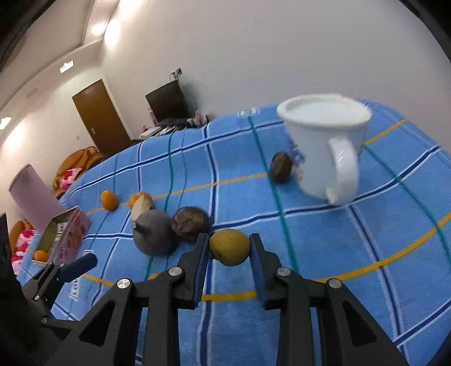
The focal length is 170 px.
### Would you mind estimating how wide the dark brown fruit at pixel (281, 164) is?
2.6 centimeters

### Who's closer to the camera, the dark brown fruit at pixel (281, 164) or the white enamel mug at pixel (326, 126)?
The white enamel mug

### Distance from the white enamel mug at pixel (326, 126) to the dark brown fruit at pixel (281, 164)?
8.8 centimeters

